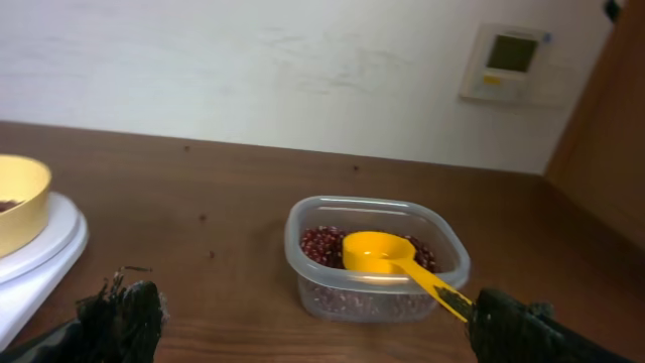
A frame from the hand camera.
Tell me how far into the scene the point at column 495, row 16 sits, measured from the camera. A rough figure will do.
Depth: 21 in.
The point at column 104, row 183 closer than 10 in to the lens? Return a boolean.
False
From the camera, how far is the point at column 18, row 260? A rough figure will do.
Roughly 10 in from the viewpoint.
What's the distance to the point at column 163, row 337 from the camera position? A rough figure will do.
Looks like 10 in.
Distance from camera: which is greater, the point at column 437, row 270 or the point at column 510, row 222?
The point at column 510, row 222, by depth.
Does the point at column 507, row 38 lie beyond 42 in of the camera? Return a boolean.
False
